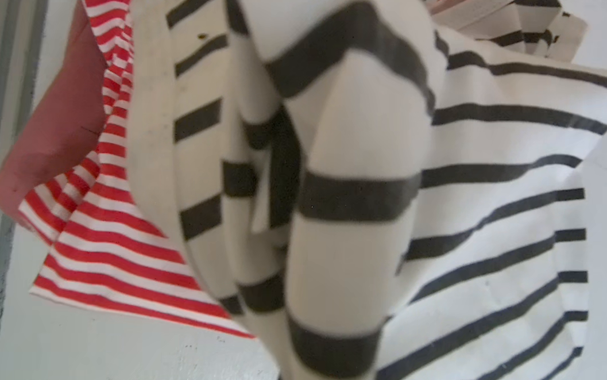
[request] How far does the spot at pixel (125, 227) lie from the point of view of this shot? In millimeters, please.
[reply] 186
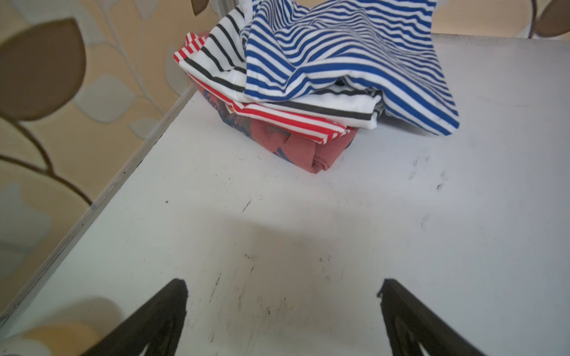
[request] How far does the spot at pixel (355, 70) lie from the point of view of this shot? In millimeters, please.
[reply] 159
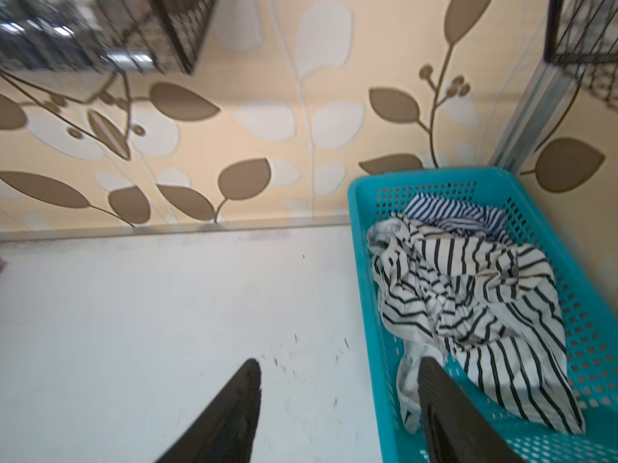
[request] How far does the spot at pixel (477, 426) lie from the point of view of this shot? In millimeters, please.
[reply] 61
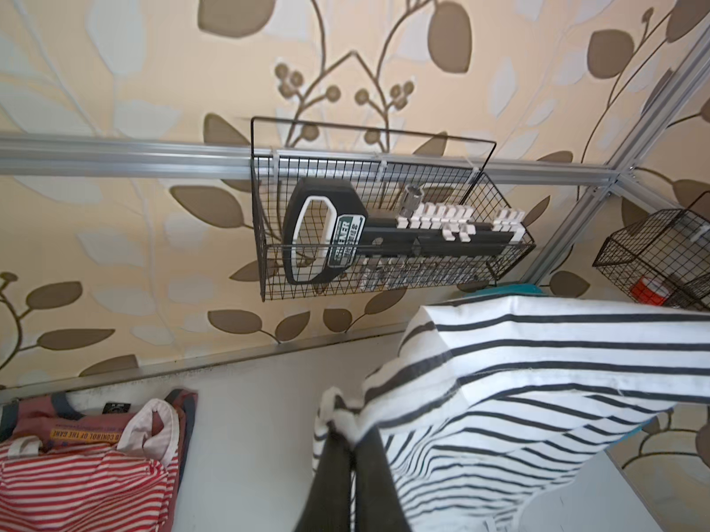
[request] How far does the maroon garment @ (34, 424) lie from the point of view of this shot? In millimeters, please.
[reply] 464
